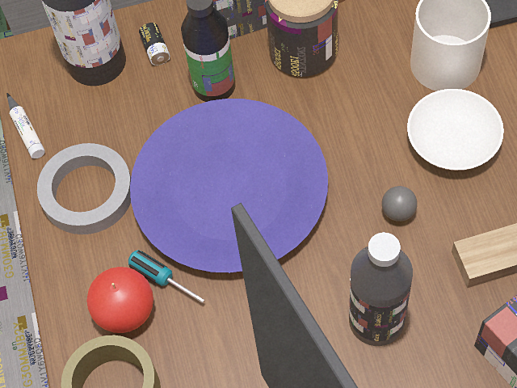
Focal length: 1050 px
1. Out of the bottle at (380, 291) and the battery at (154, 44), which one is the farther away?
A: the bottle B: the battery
B: the battery
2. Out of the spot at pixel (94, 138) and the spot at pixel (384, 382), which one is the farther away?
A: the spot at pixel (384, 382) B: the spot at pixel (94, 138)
B: the spot at pixel (94, 138)
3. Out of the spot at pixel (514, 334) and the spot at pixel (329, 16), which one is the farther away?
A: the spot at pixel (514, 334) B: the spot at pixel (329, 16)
B: the spot at pixel (329, 16)
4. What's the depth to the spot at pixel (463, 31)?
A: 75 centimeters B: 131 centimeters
B: 131 centimeters
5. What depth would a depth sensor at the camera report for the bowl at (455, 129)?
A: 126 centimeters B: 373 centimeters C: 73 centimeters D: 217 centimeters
A: 126 centimeters
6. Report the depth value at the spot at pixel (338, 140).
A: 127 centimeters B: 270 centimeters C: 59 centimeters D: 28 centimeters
A: 127 centimeters
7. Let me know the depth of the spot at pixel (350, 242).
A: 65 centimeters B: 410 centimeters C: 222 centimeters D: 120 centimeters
D: 120 centimeters
